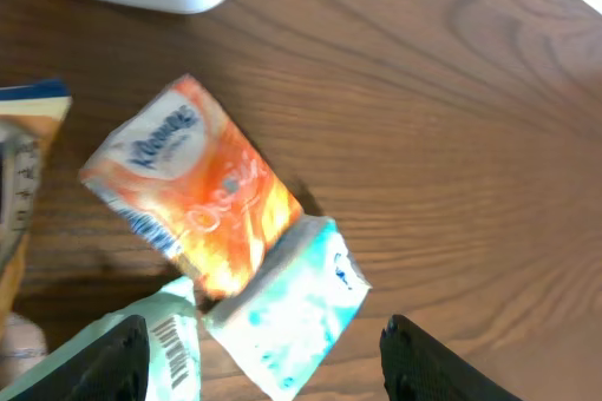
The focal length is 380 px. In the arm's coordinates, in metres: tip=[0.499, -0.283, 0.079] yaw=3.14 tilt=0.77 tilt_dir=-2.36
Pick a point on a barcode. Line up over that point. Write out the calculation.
Barcode: pixel (167, 333)
Spot straight below the gripper: (162, 294)
Gap right in the image ≈ -0.003 m
Gap up in the image ≈ -0.011 m
Image right, in the arm's axes = (cos(yaw), sin(yaw)) = (cos(3.14), sin(3.14)) = (-1.000, 0.002)
Image up, in the arm's axes = (-sin(yaw), cos(yaw)) = (-0.002, -1.000)
Move = gap right × image right + gap up × image up = -0.003 × (-1.000, 0.002) + (-0.011) × (-0.002, -1.000) = (0.003, 0.011) m
New position = tip + move = (0.499, -0.283) + (0.003, 0.011) = (0.502, -0.272) m
Length of the move = √(0.003² + 0.011²) = 0.011 m
Lined up to begin with (within 0.02 m)? 0.011 < 0.02, so yes
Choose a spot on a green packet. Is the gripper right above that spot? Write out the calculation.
Green packet: pixel (167, 309)
Spot straight below the gripper: (162, 294)
Gap right in the image ≈ 0.000 m
Gap up in the image ≈ -0.005 m
Image right, in the arm's axes = (cos(yaw), sin(yaw)) = (cos(3.14), sin(3.14)) = (-1.000, 0.002)
Image up, in the arm's axes = (-sin(yaw), cos(yaw)) = (-0.002, -1.000)
Move = gap right × image right + gap up × image up = 0.000 × (-1.000, 0.002) + (-0.005) × (-0.002, -1.000) = (0.000, 0.005) m
New position = tip + move = (0.499, -0.283) + (0.000, 0.005) = (0.499, -0.278) m
Length of the move = √(0.000² + 0.005²) = 0.005 m
Lined up (within 0.02 m)? 0.005 < 0.02, so yes
